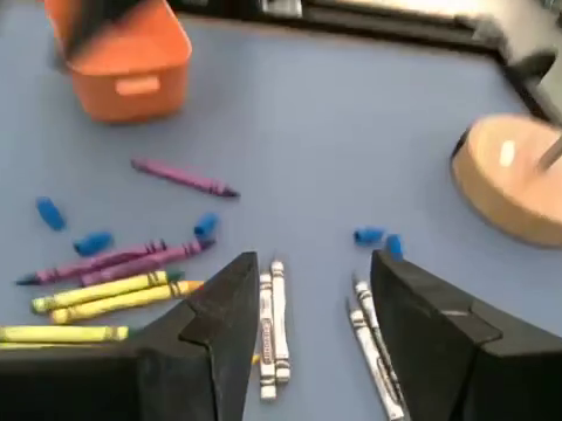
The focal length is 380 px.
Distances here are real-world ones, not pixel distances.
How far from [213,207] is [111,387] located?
0.27 m

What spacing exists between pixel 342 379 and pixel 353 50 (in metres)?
0.40

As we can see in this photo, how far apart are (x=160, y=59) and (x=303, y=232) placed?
239mm

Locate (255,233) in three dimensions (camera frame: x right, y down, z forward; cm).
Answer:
(-1.9, 1.7, 29.0)

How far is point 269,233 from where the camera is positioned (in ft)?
0.96

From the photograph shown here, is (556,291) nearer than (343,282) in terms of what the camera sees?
No

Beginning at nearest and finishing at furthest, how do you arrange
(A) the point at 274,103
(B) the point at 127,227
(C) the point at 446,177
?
(B) the point at 127,227, (C) the point at 446,177, (A) the point at 274,103

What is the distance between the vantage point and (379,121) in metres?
0.40

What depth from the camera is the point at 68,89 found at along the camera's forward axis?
357 mm

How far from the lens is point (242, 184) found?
0.32 m

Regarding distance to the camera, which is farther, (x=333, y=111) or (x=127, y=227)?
(x=333, y=111)

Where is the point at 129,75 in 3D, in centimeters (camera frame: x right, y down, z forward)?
(-12.0, -10.7, 29.9)

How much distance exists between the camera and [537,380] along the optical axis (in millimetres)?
47

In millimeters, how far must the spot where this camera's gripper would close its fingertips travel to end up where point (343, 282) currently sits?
174

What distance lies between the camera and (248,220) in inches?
11.66

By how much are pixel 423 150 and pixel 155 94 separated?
0.26 metres

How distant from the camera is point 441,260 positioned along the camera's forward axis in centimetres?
30.3

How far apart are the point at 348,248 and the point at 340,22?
13.41 inches

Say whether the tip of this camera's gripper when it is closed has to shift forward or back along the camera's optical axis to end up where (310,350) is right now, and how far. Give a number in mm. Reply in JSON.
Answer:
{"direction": "forward", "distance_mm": 133}

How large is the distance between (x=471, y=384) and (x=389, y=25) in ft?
1.79

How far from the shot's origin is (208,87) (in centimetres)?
39.1

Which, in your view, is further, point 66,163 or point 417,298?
point 66,163

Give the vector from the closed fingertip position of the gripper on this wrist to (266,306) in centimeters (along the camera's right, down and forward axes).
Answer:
(-2.0, 4.5, 14.0)

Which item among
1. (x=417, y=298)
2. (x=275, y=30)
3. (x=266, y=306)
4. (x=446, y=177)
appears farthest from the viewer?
(x=275, y=30)

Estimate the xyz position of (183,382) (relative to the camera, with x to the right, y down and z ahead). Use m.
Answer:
(-0.012, 0.021, 0.047)

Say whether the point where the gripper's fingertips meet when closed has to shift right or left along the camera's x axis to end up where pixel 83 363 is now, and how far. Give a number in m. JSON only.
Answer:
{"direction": "left", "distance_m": 0.028}

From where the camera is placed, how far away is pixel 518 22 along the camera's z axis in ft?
9.65
